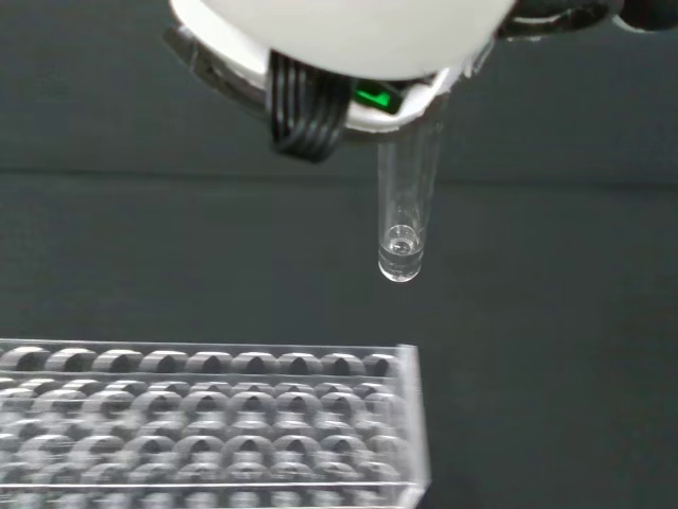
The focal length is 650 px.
Point <199, 451> is less than 20 centimeters from camera, true?
No
What's the distance to point <410, 353> from the camera position?
Point <410, 353> sits about 38.4 centimeters away.
Tell me which of point <656, 462> and point <603, 110> sits nearer to the lens.
Point <656, 462> is in front.
Kindly provide the distance between point <603, 110> and point <410, 353>.
approx 42.9 centimeters
What's the range from the camera to point <92, 206>?
Approximately 51.3 centimeters.
